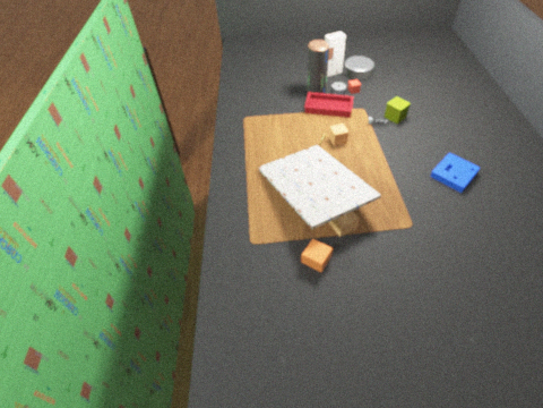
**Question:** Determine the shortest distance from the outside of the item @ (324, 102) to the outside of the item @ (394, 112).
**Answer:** 8.4 centimeters

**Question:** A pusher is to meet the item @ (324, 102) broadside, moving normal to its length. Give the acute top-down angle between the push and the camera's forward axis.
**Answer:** 12°

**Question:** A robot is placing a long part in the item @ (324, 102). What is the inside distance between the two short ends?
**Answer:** 10.7 centimeters

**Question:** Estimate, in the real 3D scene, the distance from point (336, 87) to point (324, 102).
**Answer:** 6.5 centimeters

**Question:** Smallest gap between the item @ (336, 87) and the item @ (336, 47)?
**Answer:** 6.5 centimeters

